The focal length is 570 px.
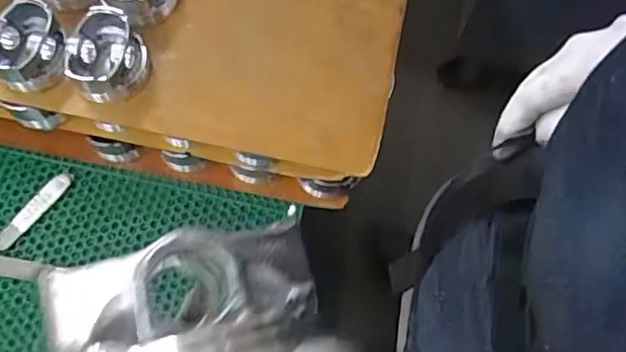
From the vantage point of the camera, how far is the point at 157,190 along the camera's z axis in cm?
64.9

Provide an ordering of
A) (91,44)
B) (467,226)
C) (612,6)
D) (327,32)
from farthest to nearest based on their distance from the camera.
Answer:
(612,6)
(327,32)
(91,44)
(467,226)

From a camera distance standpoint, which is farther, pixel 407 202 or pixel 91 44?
pixel 407 202

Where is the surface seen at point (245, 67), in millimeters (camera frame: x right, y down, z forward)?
(-70, -113, 584)

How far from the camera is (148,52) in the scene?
57.9 centimetres

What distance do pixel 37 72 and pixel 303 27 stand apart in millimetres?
273

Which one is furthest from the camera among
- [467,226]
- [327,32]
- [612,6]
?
[612,6]

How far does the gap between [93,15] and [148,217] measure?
0.731 feet

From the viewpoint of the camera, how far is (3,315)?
1.949ft

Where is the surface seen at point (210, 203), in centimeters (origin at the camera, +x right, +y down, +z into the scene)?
(-11.6, 3.0, 64.6)

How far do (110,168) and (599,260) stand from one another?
55.6 cm

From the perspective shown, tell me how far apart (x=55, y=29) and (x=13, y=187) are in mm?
197

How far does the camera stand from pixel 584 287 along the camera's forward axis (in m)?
0.225

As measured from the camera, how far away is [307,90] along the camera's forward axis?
1.894 feet

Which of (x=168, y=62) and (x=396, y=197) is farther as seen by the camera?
(x=396, y=197)

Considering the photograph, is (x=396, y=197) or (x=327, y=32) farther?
(x=396, y=197)

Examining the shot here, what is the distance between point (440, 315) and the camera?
15.37 inches

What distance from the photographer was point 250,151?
0.557m

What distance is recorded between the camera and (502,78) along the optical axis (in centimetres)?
135.9

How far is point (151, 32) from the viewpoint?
0.588 meters

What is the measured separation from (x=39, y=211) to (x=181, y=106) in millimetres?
214

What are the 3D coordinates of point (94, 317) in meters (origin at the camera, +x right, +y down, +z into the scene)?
(-0.056, 0.036, 0.147)

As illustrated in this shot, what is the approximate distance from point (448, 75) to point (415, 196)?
0.306 m
